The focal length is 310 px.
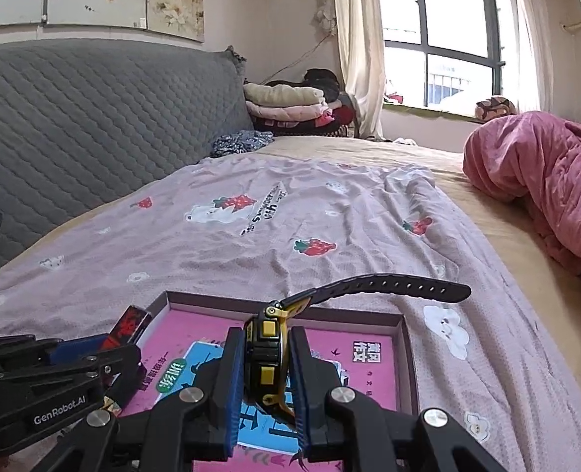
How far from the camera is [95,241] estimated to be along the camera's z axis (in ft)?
1.811

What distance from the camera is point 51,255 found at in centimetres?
49.1

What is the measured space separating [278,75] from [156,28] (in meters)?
1.514

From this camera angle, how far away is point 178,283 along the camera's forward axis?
44.4 centimetres

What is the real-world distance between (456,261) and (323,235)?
0.824 feet

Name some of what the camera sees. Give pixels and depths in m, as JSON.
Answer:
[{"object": "grey quilted headboard", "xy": [47, 134], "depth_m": 0.586}, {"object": "lighter", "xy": [129, 325], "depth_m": 0.200}]

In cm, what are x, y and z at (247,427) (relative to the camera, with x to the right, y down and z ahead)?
(-3.6, 16.6, 22.6)

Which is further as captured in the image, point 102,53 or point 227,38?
point 227,38

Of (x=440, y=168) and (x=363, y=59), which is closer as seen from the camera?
(x=440, y=168)

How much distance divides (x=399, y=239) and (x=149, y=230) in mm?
515

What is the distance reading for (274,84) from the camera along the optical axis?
6.733 ft

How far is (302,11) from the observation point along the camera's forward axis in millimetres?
2310

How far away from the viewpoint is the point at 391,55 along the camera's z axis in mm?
2895

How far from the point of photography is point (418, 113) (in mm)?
2569

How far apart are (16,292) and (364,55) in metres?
2.743

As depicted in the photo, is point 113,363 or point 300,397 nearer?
point 300,397

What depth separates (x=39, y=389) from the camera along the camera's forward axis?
90mm

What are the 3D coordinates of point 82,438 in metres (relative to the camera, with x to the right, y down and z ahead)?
(-0.048, 0.046, 0.046)
